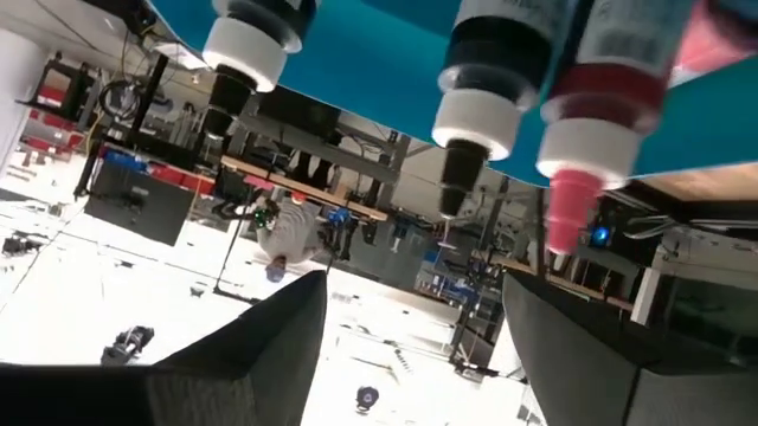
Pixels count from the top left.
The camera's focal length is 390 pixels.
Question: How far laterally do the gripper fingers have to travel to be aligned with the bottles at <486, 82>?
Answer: That's 2.2 cm right.

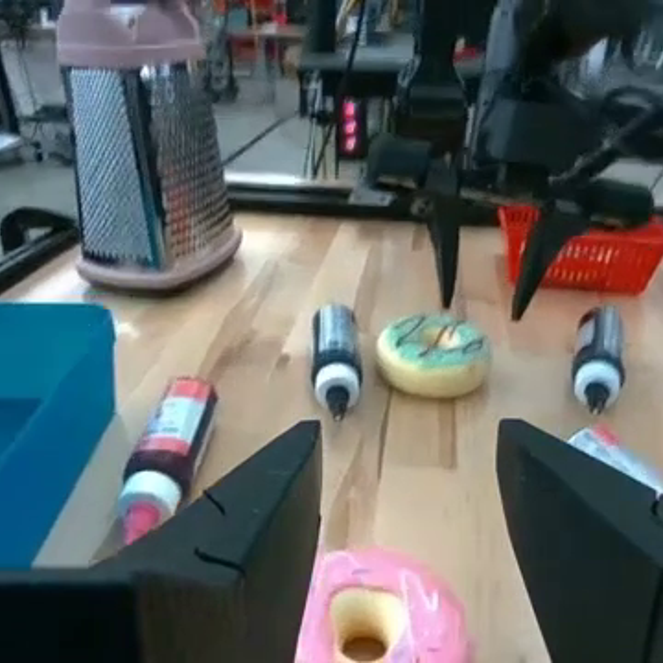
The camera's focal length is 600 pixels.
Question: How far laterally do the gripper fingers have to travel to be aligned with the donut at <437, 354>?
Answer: That's 4.2 cm right.

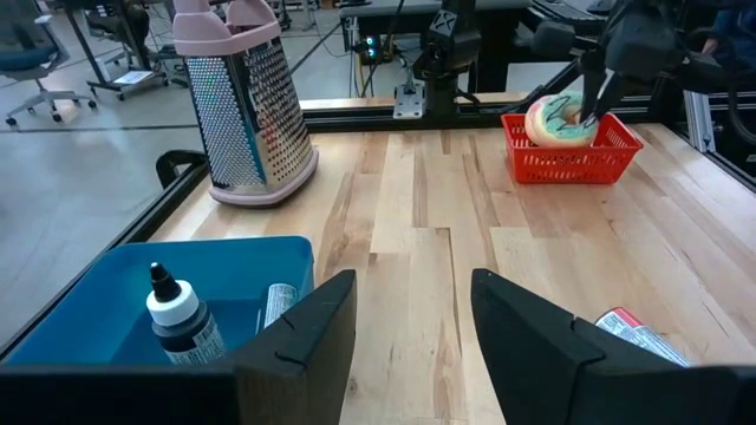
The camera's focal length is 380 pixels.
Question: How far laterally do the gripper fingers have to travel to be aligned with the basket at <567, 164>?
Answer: That's 22.1 cm right.

